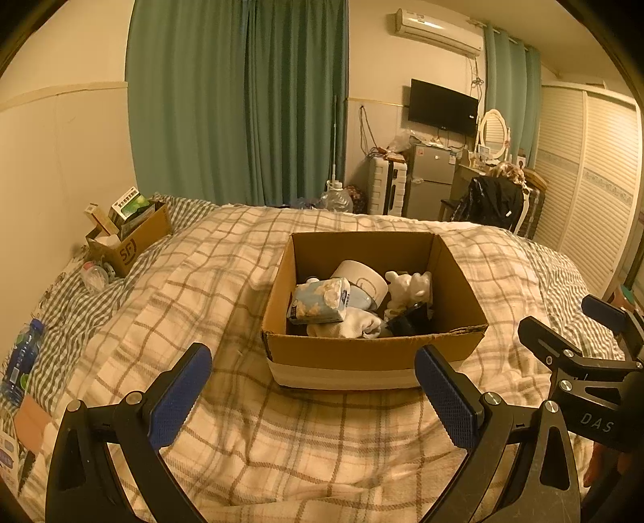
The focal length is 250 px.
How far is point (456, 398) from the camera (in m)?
0.068
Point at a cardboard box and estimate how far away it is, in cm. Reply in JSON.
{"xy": [302, 362], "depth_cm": 21.7}
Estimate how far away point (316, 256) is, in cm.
36.3
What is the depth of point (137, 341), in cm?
23.1
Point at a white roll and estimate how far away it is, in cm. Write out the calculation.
Location: (363, 276)
Endpoints: (339, 265), (385, 295)
Size in the image = sqrt((385 - 339)**2 + (295 - 265)**2) = 55 px
True size ~ 7.7 cm
Depth = focal length * true size / size in the image = 250 * 7.7 / 55 = 35.0 cm
